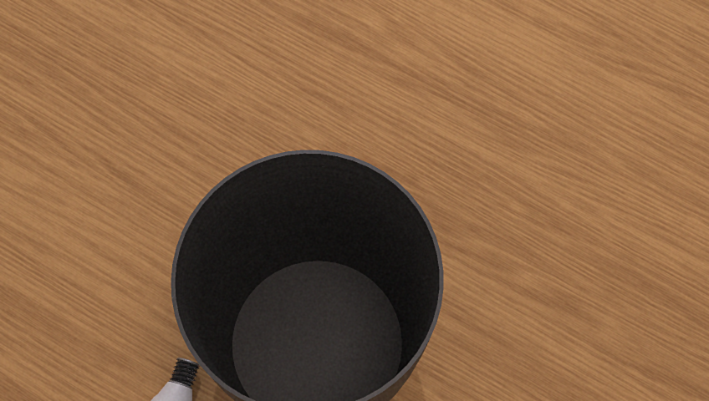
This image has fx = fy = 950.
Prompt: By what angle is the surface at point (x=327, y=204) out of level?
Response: Approximately 88°.

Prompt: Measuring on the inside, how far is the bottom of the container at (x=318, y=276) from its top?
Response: Approximately 12.8 cm.

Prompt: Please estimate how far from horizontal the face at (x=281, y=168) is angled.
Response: Approximately 90°.

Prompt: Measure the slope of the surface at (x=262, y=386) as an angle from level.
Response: Approximately 0°.

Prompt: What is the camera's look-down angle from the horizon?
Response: Approximately 71°.

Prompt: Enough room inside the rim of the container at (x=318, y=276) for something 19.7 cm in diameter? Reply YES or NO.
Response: NO.

